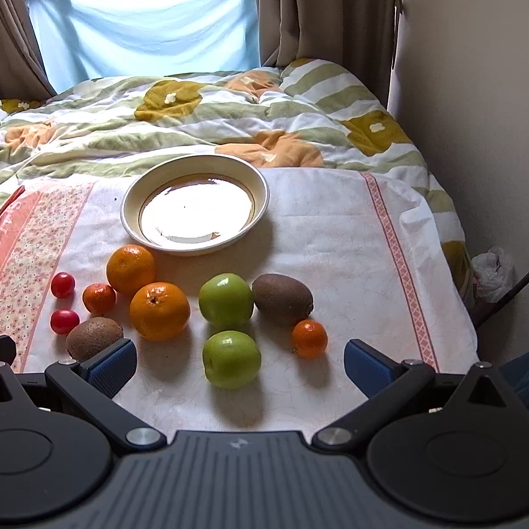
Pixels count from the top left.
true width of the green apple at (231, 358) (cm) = 5.2
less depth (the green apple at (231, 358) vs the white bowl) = green apple
